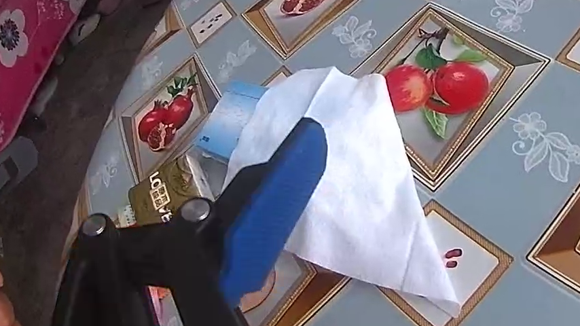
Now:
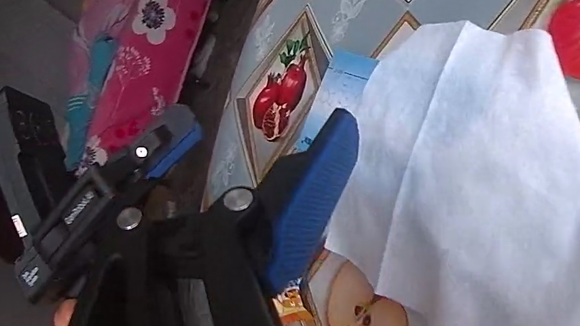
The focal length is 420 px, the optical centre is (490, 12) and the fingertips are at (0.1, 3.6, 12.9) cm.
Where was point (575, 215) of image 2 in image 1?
[395, 181]
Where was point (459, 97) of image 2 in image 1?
[325, 108]
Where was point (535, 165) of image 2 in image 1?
[371, 149]
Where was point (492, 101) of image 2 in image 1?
[347, 112]
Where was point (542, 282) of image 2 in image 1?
[375, 222]
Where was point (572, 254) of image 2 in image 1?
[393, 204]
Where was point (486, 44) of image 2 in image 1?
[345, 81]
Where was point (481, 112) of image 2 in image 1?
[339, 117]
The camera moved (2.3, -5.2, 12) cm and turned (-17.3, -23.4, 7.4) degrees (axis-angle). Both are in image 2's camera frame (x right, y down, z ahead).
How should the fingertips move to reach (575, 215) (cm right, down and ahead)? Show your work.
In image 1: (395, 181)
Lens distortion: noticeable, but triangulation still works here
With the camera's turn undone = (395, 181) rotated by (17.3, 23.4, -7.4) degrees = (584, 44)
Parallax in y = 44 - 215 = -171 px
Pixels from centre = 44 - 12 = 32 px
Depth = (focal length * move down - pixels from centre * move ahead) / parallax = (420 * (-5.2) - 32 * 12) / (-171) = (-2184 - 384) / (-171) = -2568 / (-171) = 15.0 cm
Right of the camera: about 3.4 cm
Down from the camera: about 8.1 cm
From the fingertips = (right, down, depth) - fingertips = (3.4, 8.1, 15.0) - (0.1, 3.6, 12.9) = (3.3, 4.5, 2.1) cm
Between the fingers? no
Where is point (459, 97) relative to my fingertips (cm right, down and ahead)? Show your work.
In image 1: (325, 108)
Lens distortion: too large to triangulate
Depth: about 18.3 cm
Right of the camera = (x - centre x) * depth / focal length = (459 - 490) * 18.3 / 420 = -1.4 cm
Down from the camera = (y - centre y) * depth / focal length = (97 - 12) * 18.3 / 420 = 3.7 cm
From the fingertips = (right, down, depth) - fingertips = (-1.4, 3.7, 18.3) - (0.1, 3.6, 12.9) = (-1.5, 0.1, 5.4) cm
Between the fingers? no
